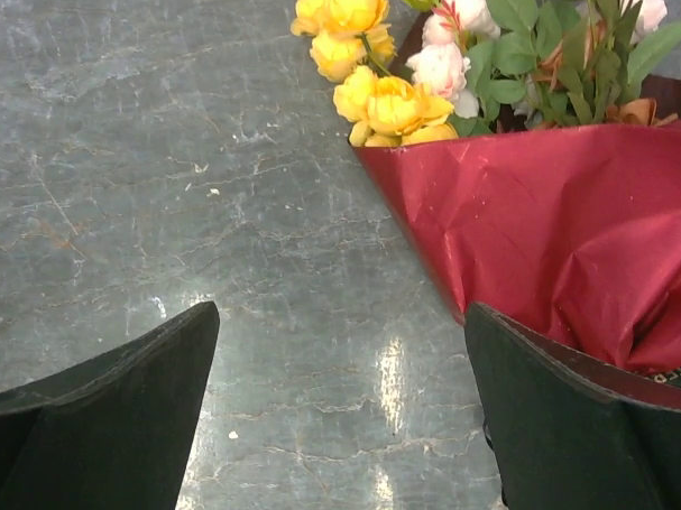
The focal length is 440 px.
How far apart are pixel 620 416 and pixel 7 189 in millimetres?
464

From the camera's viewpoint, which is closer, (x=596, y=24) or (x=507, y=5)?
(x=596, y=24)

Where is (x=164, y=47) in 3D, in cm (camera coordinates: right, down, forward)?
(-15.9, -18.7, 39.1)

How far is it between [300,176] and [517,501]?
312 mm

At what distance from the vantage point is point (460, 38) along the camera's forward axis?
13.39 inches

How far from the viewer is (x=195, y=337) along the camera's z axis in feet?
0.422

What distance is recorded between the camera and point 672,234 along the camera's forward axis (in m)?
0.261

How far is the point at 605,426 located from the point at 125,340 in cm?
37.3

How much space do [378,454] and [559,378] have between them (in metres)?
0.306

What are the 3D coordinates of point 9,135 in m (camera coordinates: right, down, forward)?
(-0.291, -0.106, 0.384)

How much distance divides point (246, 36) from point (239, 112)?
0.238ft

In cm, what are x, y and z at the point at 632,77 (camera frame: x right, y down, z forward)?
(21.7, -13.2, 31.8)

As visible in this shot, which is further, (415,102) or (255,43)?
(255,43)

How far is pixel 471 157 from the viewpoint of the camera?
0.910 feet

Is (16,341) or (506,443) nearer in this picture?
(506,443)

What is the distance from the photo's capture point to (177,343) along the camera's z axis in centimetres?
11.5

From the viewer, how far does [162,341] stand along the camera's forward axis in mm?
108

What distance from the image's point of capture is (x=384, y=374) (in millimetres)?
363

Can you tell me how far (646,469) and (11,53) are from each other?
0.518 metres

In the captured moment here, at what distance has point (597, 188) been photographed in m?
0.269

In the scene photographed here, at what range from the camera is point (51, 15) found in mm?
394

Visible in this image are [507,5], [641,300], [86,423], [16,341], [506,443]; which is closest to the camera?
[86,423]

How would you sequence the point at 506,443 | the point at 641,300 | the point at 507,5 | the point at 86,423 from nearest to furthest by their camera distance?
the point at 86,423 → the point at 506,443 → the point at 641,300 → the point at 507,5
